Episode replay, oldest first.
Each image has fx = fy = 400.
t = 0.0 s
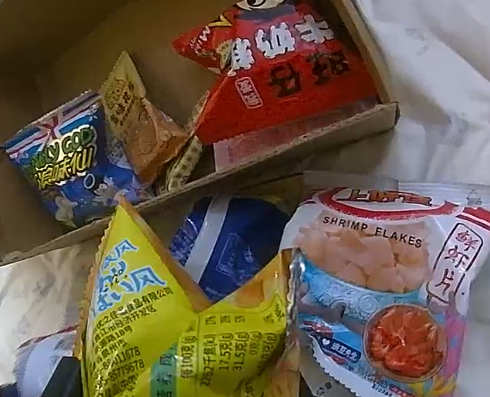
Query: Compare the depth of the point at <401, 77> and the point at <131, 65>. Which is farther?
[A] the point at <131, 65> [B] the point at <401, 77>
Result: [A]
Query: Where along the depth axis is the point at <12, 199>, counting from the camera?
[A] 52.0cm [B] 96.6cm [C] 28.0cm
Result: [C]
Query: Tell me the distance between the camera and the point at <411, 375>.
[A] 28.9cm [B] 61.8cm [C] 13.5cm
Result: [C]
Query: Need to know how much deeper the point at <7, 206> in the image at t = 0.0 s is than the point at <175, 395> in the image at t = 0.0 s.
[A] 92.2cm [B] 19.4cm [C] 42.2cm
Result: [B]
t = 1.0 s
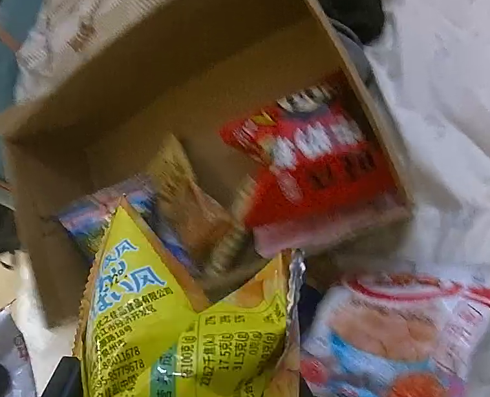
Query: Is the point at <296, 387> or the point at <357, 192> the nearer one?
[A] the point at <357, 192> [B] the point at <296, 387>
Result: [B]
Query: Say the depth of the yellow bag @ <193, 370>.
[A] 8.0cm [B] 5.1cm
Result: [A]
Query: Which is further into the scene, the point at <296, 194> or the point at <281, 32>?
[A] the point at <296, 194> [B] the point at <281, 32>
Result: [B]
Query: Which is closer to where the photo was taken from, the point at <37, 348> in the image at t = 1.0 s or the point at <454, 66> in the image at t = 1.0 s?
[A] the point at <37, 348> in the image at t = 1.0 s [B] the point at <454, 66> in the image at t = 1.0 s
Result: [B]
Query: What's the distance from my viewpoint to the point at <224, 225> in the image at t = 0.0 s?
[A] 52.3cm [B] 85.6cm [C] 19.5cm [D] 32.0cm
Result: [C]
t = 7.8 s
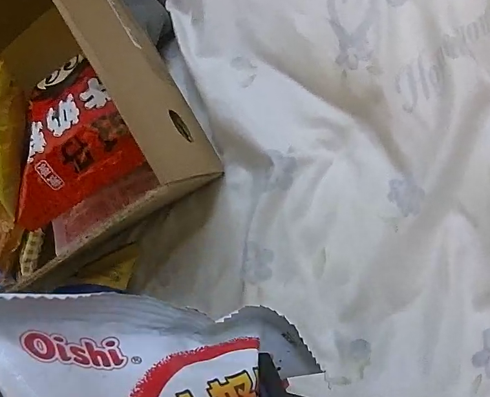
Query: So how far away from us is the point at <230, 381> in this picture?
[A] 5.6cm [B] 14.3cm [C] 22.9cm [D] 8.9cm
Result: [D]
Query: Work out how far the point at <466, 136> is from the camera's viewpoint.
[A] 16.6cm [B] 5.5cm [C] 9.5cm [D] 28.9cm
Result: [A]
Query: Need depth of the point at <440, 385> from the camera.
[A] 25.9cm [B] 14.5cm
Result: [B]
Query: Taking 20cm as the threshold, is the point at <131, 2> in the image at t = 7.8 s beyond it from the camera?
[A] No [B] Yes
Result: [B]
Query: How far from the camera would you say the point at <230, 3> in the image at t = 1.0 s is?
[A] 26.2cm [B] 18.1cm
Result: [A]
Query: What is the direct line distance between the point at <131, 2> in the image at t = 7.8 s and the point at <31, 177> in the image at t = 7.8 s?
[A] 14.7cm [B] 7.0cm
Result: [A]
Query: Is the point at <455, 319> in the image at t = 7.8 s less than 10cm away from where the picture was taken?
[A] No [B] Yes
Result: [A]
